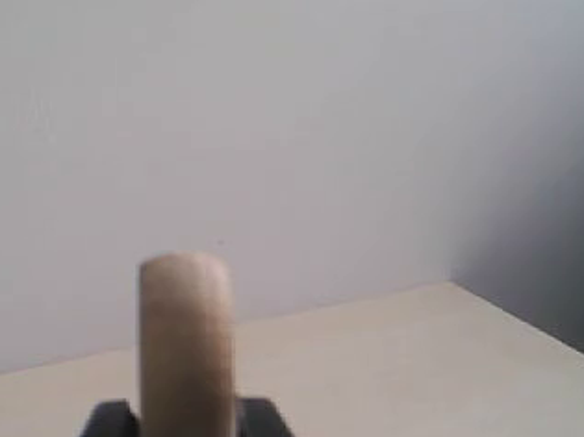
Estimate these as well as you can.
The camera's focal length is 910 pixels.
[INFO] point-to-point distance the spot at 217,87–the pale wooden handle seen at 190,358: 53.9 centimeters
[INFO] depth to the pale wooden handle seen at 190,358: 9.2 centimeters
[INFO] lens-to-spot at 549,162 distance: 98.9 centimeters
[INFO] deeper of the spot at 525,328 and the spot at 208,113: the spot at 525,328
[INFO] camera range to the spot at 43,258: 57.6 centimeters
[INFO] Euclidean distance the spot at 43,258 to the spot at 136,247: 7.5 centimeters
